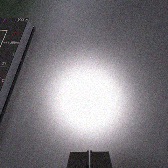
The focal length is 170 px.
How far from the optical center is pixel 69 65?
0.259m

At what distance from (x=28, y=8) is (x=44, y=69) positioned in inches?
5.43

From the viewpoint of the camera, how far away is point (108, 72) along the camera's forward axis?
0.782ft

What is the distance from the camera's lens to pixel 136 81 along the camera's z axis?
0.223 m

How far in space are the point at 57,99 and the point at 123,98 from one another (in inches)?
3.62

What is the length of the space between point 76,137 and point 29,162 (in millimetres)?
68

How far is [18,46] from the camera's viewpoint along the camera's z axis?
0.277 m

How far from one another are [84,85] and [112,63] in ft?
0.167

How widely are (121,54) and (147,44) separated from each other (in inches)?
1.58

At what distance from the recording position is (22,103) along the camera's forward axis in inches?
10.09

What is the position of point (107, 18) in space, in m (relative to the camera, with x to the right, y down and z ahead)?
(0.038, -0.106, 0.272)

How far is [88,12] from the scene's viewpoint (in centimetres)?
28.6

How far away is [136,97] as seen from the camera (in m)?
0.216

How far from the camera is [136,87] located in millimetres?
220

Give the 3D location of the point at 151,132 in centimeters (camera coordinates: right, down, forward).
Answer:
(8.0, 5.7, 19.7)

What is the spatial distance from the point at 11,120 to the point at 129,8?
24.7 cm

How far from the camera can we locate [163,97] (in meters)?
0.207

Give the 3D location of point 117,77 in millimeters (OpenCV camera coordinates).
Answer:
(46, -8, 232)
